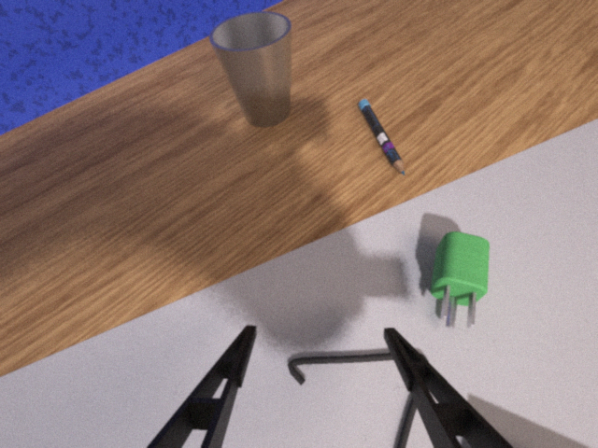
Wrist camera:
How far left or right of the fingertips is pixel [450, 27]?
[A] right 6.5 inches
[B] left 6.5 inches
A
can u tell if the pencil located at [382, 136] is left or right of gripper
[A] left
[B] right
B
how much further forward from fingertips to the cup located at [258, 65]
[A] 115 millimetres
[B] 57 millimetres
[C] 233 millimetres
A
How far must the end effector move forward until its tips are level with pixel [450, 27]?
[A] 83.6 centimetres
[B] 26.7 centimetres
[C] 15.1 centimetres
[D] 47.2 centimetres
B
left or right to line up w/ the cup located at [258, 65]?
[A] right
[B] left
B
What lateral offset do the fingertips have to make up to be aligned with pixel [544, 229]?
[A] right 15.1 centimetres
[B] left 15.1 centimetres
A
